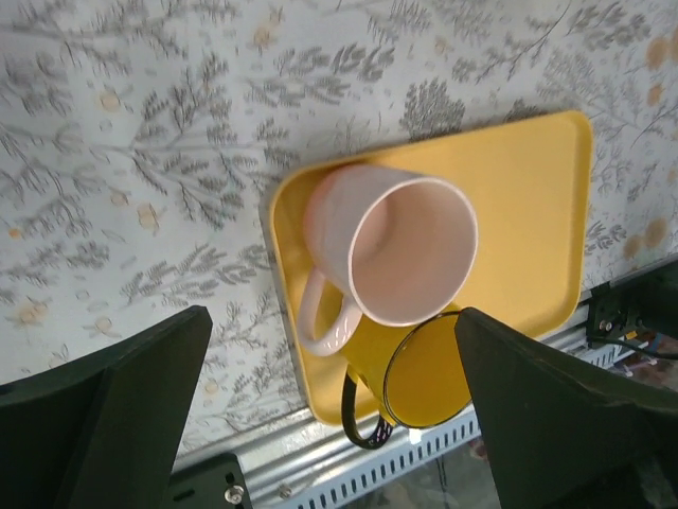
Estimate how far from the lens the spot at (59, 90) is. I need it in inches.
8.5
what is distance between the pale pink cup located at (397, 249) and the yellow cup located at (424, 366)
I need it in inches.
3.6
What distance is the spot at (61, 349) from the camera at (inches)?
10.0
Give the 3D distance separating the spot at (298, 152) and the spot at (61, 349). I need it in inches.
7.7
